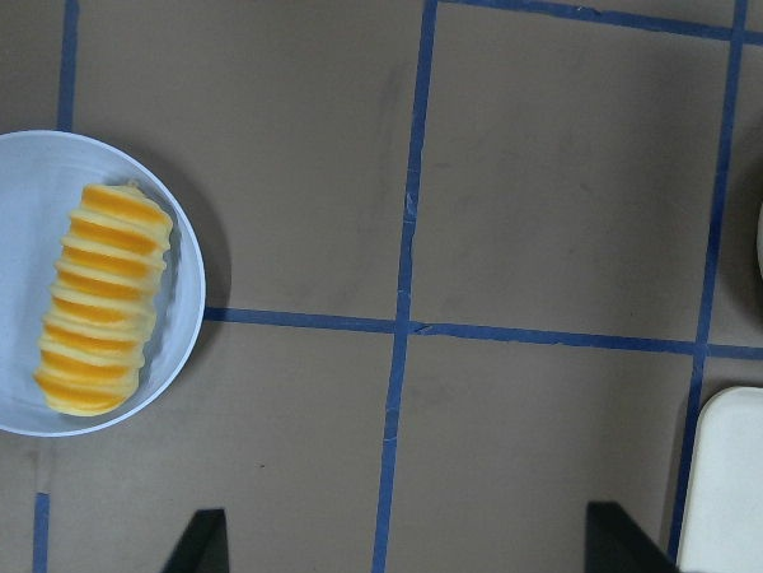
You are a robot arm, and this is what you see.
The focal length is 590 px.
[request] Should the end effector go left or right so it's aligned with the plate located at (15,183)?
A) left
B) right
[reply] A) left
[request] How far is the plate located at (15,183) in front of your fingers, counting only the gripper's forward direction?
A) 13 cm
B) 25 cm
[reply] B) 25 cm
